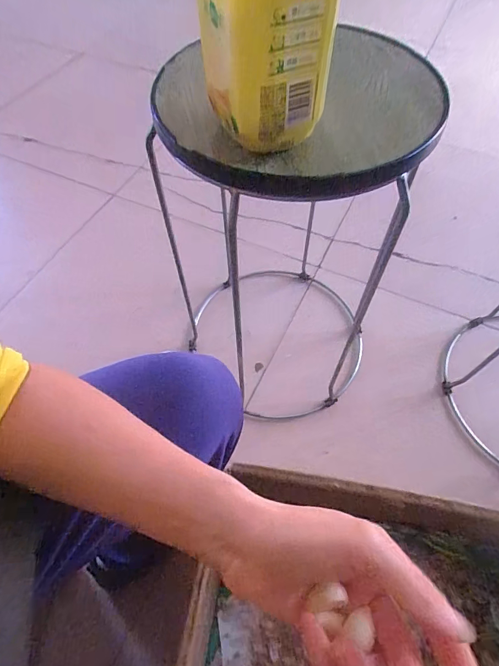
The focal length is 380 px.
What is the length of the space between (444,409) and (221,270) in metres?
0.702

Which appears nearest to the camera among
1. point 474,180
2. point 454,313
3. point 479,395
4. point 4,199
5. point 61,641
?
point 61,641

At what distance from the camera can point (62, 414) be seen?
0.860 ft

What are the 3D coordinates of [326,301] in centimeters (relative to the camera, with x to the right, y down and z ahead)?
(17.7, -7.2, 88.2)

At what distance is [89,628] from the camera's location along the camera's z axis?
1.864 feet

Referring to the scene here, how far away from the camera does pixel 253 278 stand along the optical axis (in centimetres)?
91.6

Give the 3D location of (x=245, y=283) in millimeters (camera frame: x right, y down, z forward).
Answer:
(-8, -118, 905)

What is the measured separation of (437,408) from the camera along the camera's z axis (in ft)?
2.434

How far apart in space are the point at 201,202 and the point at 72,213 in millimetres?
504

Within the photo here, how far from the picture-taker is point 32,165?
1.244m

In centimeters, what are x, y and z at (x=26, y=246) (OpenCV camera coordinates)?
(-80.1, -31.1, 136.9)

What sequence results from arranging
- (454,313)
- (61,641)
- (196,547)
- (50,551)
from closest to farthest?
(196,547) < (50,551) < (61,641) < (454,313)

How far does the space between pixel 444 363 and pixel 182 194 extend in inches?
30.59

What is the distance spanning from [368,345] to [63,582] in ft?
2.247

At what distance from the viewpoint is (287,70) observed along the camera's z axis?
11.05 inches

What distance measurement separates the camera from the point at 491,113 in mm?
880

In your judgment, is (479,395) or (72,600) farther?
(479,395)

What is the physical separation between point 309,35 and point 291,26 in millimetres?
20

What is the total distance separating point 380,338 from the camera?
823 mm

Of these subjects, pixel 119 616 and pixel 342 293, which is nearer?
pixel 119 616

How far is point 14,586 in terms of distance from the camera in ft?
0.889

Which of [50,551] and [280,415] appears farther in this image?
[280,415]

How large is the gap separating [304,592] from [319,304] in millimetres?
713
